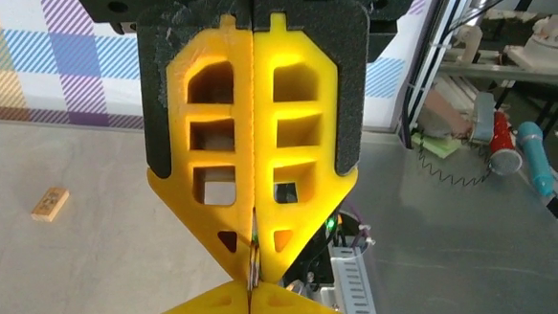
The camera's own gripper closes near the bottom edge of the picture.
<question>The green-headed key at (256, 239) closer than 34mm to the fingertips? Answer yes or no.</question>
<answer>yes</answer>
